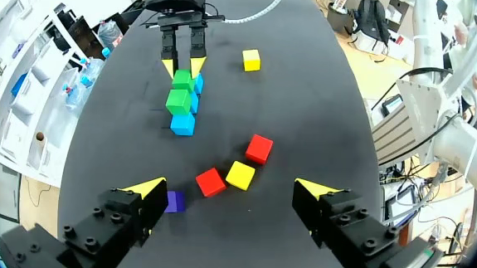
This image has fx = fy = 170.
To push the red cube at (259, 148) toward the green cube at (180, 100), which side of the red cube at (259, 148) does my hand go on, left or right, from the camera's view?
right
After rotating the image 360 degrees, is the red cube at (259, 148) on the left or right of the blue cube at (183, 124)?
right
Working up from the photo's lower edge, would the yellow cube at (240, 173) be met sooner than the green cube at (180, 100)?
yes
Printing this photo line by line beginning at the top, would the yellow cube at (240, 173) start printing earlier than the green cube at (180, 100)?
no
